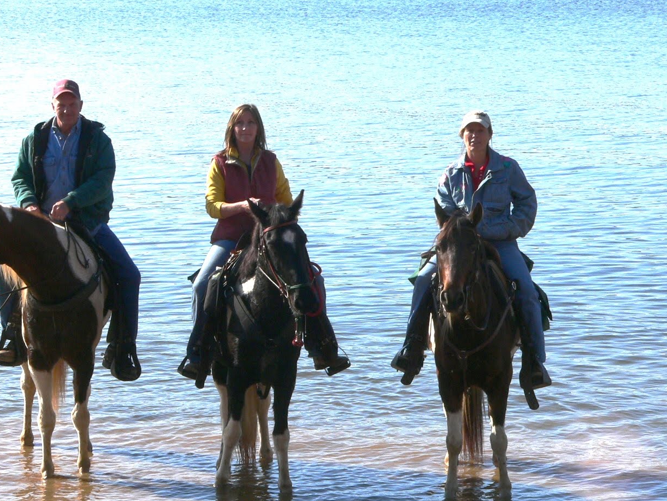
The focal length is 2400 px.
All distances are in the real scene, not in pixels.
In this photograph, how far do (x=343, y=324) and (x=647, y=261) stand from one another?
5614 millimetres

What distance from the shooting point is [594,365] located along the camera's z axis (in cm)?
2197

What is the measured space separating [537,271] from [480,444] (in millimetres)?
11783

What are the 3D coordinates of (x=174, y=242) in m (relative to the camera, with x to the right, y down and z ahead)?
(-2.06, -0.10, 30.96)

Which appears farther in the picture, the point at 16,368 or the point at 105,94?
the point at 105,94

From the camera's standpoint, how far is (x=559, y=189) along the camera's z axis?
3648 centimetres

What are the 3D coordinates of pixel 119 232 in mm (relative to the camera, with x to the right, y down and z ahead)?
(-2866, -245, 32025)

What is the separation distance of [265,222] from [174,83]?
48.5 m

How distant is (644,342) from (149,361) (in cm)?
477

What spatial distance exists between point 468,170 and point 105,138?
2727 millimetres

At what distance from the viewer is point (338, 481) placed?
16880 millimetres

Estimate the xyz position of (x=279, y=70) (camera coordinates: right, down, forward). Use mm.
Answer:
(-1512, -5085, 67622)

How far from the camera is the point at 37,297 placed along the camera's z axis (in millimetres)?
15877

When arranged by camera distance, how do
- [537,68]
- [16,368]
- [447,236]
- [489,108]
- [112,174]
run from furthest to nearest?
[537,68] → [489,108] → [16,368] → [112,174] → [447,236]

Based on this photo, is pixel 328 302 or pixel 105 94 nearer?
pixel 328 302

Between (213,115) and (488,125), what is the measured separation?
36665 mm

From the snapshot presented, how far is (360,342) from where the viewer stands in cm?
2352

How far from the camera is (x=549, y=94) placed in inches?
2240

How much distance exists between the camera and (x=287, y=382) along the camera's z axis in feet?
50.2

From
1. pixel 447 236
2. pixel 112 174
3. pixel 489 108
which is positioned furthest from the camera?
pixel 489 108

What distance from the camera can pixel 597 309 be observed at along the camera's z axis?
83.0 feet

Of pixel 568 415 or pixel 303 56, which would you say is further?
pixel 303 56

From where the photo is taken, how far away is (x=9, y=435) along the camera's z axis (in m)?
18.8
